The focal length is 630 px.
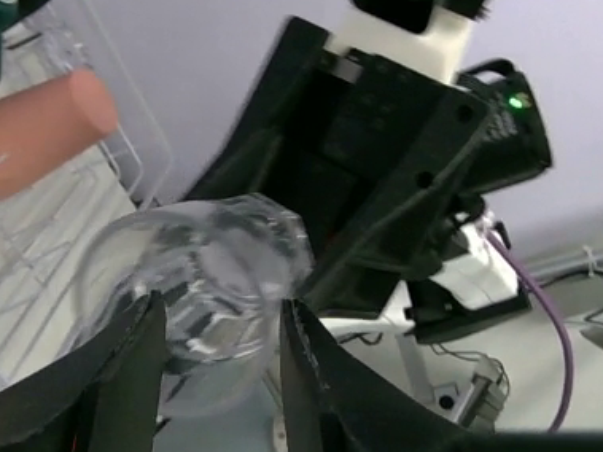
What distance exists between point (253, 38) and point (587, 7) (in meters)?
0.39

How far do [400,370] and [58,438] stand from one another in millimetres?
1018

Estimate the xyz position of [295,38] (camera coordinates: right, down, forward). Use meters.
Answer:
(-0.003, -0.083, 0.280)

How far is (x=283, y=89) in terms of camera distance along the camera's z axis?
0.885ft

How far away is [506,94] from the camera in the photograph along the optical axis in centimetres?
34.1

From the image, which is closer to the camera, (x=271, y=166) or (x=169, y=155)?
(x=271, y=166)

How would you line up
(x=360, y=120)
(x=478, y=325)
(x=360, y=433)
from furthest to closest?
(x=478, y=325), (x=360, y=120), (x=360, y=433)

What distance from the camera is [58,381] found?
8.8 centimetres

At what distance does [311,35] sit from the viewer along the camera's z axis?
27.9 centimetres

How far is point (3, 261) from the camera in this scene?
0.57 meters

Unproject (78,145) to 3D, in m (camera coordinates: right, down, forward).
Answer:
(-0.190, -0.069, 0.518)

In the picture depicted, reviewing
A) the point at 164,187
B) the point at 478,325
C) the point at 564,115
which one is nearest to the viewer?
the point at 478,325

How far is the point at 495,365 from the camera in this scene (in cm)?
95.6

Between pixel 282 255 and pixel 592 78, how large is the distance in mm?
730

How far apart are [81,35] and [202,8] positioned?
0.521 ft

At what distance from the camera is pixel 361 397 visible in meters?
0.09

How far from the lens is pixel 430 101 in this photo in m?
0.28

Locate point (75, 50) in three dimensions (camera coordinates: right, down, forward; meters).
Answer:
(-0.283, -0.220, 0.758)

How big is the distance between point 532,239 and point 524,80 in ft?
2.13

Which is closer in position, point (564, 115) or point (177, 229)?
point (177, 229)

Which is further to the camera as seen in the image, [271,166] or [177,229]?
[271,166]

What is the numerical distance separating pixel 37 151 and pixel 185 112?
330 millimetres

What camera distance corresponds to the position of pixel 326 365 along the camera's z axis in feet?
0.32
